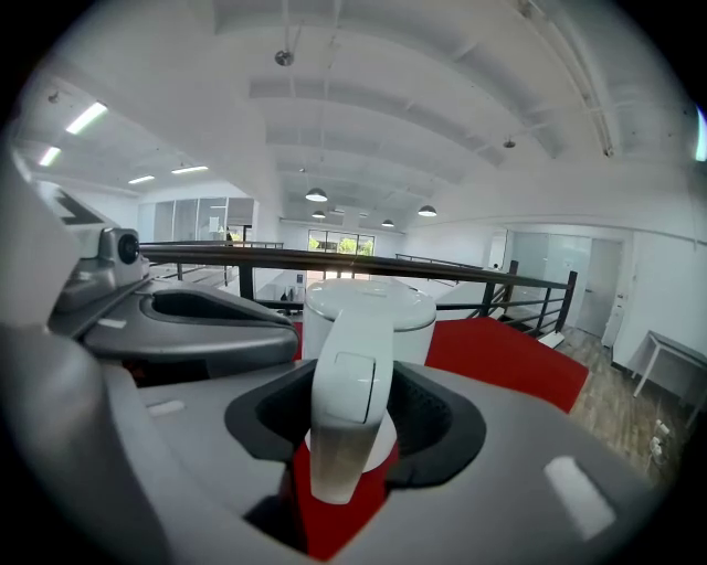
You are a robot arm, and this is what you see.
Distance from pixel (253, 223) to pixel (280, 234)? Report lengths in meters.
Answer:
approximately 2.25 meters
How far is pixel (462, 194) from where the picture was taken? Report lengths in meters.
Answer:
approximately 4.12 meters
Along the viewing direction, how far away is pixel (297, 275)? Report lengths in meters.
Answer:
approximately 6.81 meters
